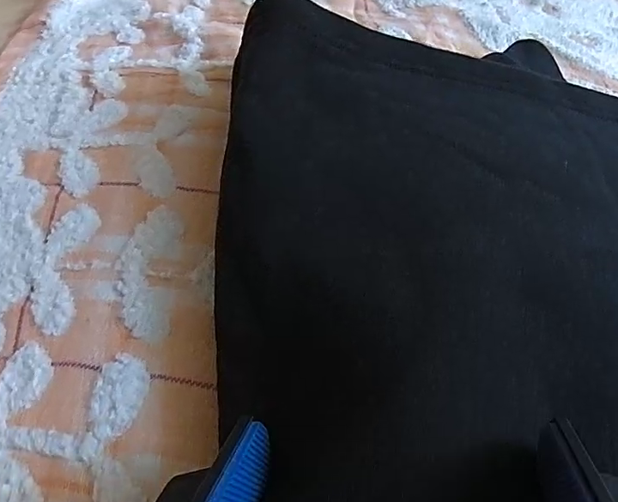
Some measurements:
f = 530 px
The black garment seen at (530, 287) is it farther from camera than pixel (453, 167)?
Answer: No.
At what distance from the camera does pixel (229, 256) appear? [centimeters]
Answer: 14.9 centimeters.
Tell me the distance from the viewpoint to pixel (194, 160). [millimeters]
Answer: 208 millimeters.
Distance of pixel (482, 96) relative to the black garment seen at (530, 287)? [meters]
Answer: 0.111 meters.
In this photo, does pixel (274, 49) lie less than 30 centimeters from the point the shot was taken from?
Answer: Yes.
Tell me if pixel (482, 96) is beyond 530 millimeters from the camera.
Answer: No.
